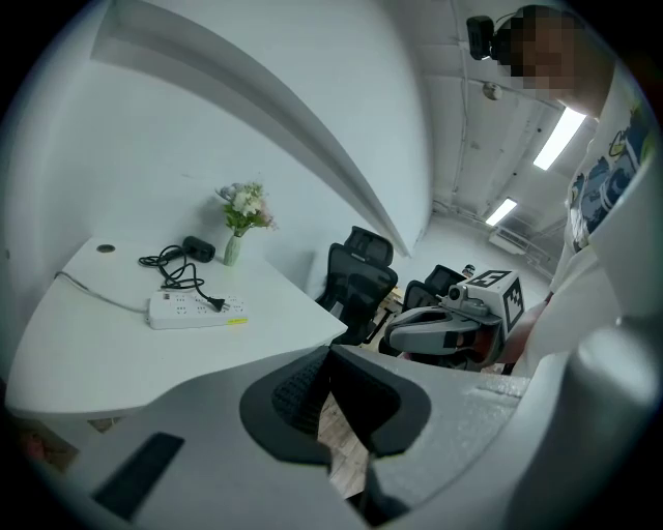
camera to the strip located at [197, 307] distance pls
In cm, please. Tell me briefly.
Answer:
27.0 centimeters or so.
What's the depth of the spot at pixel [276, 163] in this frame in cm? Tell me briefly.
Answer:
Around 67.0 centimeters.
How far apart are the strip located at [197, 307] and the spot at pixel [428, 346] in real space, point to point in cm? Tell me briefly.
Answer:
Around 40.9 centimeters, point to point.
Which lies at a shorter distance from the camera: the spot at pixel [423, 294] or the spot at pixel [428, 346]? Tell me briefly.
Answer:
Going with the spot at pixel [428, 346].
